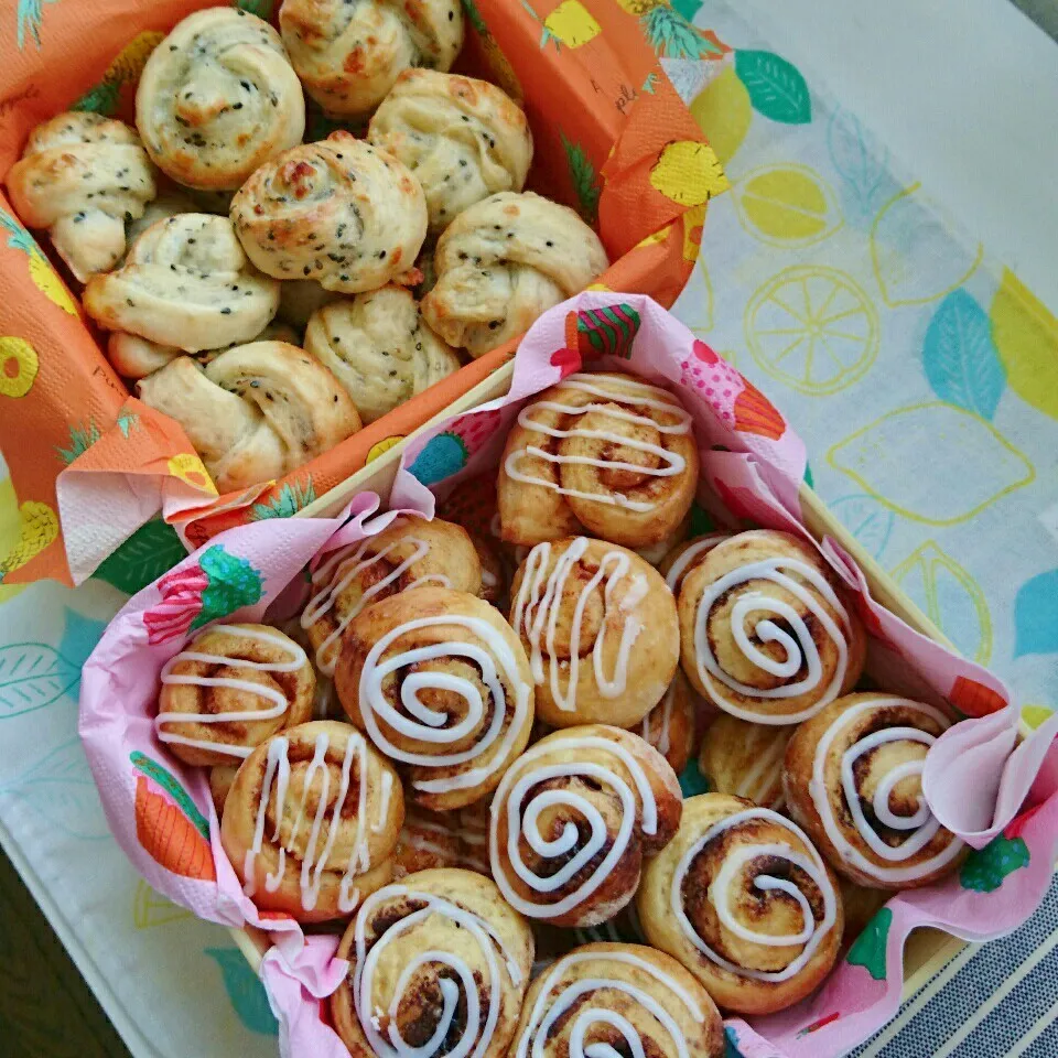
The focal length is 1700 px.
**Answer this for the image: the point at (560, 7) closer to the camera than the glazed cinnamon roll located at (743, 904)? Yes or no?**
No

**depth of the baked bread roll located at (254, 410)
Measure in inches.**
19.5 inches

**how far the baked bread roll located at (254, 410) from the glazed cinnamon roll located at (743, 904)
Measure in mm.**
197 millimetres

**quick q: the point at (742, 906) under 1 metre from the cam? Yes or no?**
Yes

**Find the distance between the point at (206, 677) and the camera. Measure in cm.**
45.9 centimetres

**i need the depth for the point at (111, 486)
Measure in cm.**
47.4 centimetres

